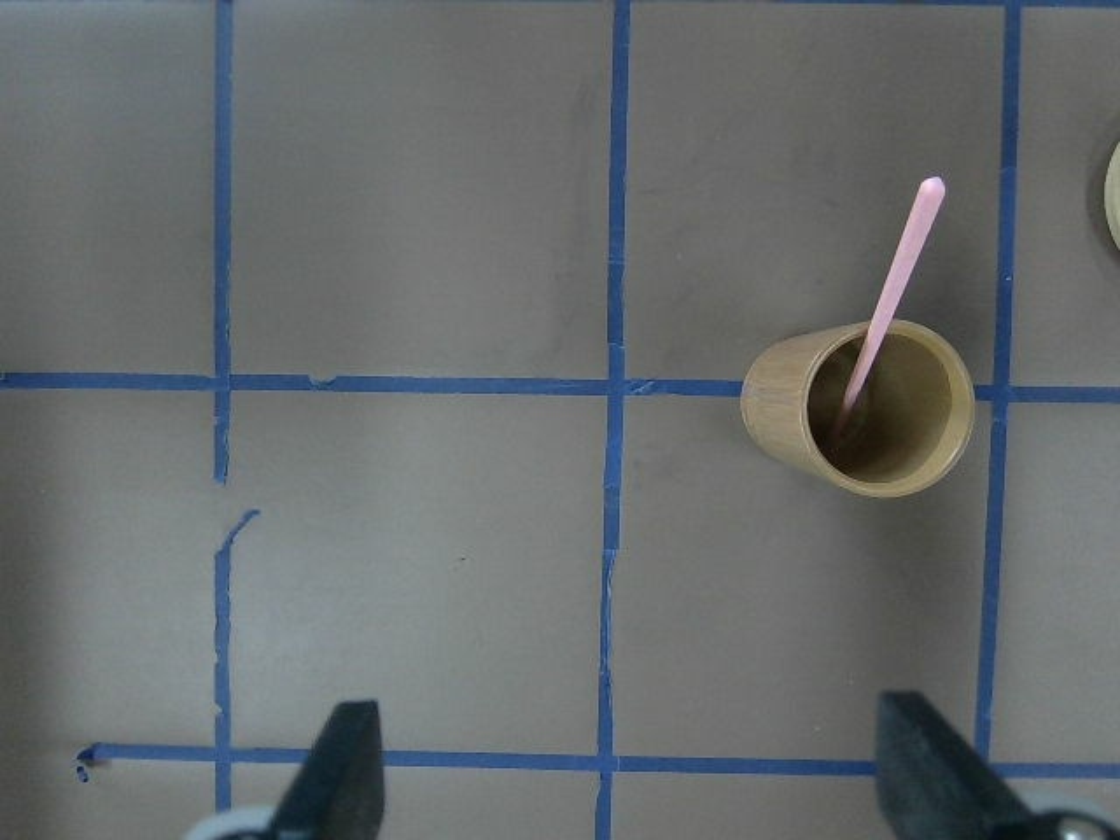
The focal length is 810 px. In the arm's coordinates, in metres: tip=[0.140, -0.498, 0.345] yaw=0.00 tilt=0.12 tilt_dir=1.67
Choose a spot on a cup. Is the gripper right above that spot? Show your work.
Cup: pixel (907, 429)
Spot straight below the gripper: (592, 518)
Error right in the picture ≈ 0.166 m
Error up in the picture ≈ 0.052 m
Picture right, in the arm's axes = (cos(yaw), sin(yaw)) = (cos(0.00), sin(0.00)) = (1.000, 0.000)
Picture up, in the arm's axes = (-sin(yaw), cos(yaw)) = (0.000, 1.000)
Move = error right * picture right + error up * picture up = 0.166 * (1.000, 0.000) + 0.052 * (0.000, 1.000) = (0.166, 0.052) m
New position = tip + move = (0.140, -0.498) + (0.166, 0.052) = (0.306, -0.446) m
Length of the move = sqrt(0.166^2 + 0.052^2) = 0.174 m
Lined up (within 0.02 m)? 0.174 >= 0.02, so no
